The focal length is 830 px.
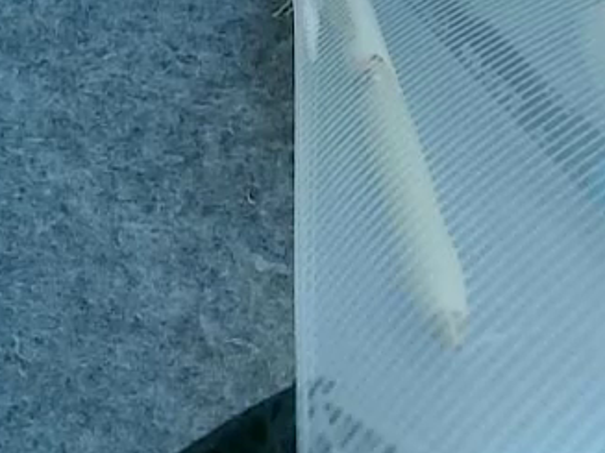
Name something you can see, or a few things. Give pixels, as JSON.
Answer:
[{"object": "pouch", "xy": [570, 219]}]

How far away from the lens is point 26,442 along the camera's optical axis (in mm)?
281

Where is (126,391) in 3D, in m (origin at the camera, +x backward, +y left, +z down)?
(-0.279, 0.059, 0.055)

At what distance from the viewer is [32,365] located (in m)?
0.279

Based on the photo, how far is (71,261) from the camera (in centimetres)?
27.6

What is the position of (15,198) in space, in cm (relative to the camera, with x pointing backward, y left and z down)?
(-27.5, 9.2, -0.9)

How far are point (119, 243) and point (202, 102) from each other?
53 millimetres

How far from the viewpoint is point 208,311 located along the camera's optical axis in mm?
276

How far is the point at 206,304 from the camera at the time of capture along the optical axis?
0.276 meters

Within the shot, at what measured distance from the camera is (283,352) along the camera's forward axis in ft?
0.910

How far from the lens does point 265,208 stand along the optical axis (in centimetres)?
27.3

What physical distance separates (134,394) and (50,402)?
28 mm

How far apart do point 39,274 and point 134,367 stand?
0.043m

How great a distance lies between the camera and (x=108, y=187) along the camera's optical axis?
0.897 feet

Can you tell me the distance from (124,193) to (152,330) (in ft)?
0.150
